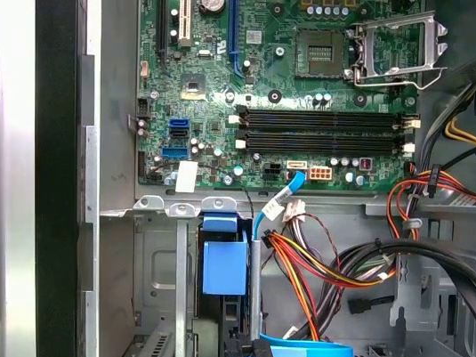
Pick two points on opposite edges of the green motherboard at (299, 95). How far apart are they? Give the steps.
Actual size ≈ 24.1 cm
Opposite edges: (139, 95), (416, 95)
Size in pixels = 416 - 139 = 277 px
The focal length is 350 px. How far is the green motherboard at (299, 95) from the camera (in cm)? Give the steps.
Depth = focal length · actual size / size in pixels = 350 · 24.1 / 277 = 30.5 cm
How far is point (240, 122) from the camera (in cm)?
29.1
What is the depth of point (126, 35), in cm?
27.7
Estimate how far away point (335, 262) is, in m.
0.284
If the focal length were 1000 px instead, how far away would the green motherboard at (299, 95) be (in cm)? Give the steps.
Depth = focal length · actual size / size in pixels = 1000 · 24.1 / 277 = 87.0 cm
